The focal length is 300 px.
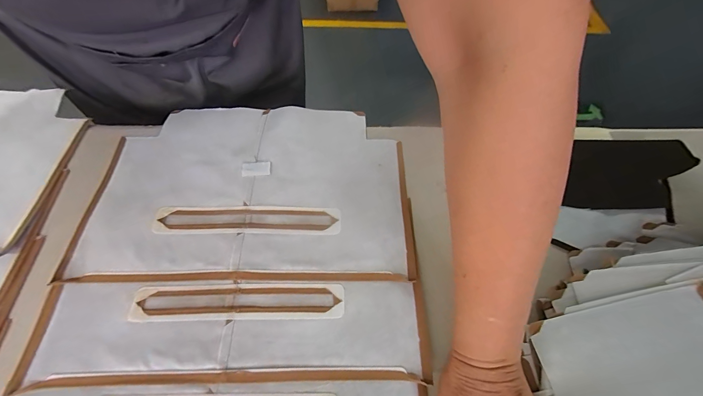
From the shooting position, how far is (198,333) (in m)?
0.274

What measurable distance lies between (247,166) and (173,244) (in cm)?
11.5

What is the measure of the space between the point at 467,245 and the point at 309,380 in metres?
0.181

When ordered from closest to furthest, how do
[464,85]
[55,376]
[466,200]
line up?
1. [464,85]
2. [466,200]
3. [55,376]

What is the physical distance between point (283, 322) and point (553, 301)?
260mm

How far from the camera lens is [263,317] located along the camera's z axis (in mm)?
283

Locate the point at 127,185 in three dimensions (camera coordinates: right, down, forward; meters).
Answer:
(-0.259, -0.014, 0.347)

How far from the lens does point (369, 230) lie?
33.1 cm

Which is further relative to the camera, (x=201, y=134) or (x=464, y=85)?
(x=201, y=134)

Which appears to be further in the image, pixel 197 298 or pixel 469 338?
pixel 197 298

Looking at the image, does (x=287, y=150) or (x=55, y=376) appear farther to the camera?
(x=287, y=150)

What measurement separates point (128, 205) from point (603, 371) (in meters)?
0.472

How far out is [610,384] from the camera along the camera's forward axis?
0.752ft

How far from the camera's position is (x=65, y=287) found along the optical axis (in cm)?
28.9

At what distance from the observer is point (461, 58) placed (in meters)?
0.150

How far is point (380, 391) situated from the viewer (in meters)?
0.257

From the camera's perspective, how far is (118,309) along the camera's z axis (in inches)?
11.21

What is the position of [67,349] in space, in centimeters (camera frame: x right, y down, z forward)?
(-25.1, 13.4, 26.7)

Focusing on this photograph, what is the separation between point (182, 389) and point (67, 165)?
0.295 m

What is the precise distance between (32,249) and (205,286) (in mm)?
188

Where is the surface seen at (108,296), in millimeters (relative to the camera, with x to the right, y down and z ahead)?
(-233, 94, 289)

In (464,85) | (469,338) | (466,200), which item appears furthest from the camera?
(469,338)

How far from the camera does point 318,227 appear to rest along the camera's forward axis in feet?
1.087
